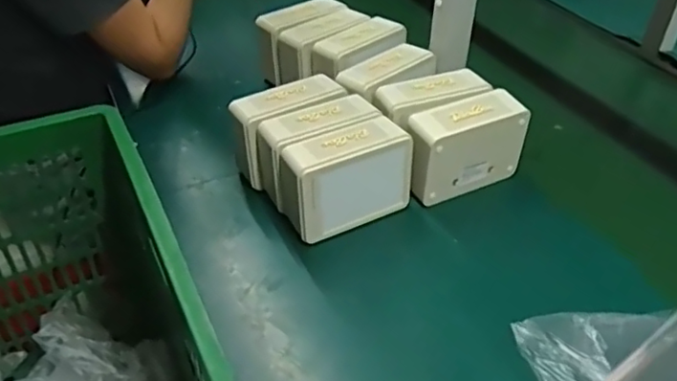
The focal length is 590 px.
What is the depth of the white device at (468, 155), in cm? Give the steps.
Opposite edges: (412, 163), (528, 127)
True span ~ 14.4 cm
Span in the image = sqrt((528 - 412)**2 + (163 - 127)**2) = 121 px
Distance = focal length * true span / span in the image = 590 * 14.4 / 121 = 70.2 cm
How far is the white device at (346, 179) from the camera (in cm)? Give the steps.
Opposite edges: (281, 199), (412, 158)
True span ~ 15.4 cm
Span in the image = sqrt((412 - 281)**2 + (199 - 158)**2) = 137 px
Distance = focal length * true span / span in the image = 590 * 15.4 / 137 = 66.3 cm
